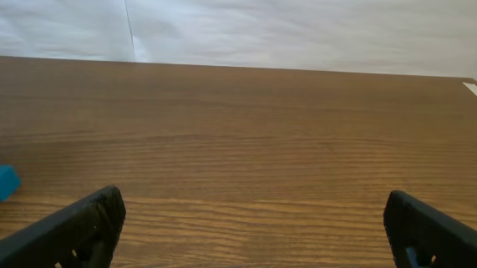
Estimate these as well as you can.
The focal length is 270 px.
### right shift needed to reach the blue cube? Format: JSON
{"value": false}

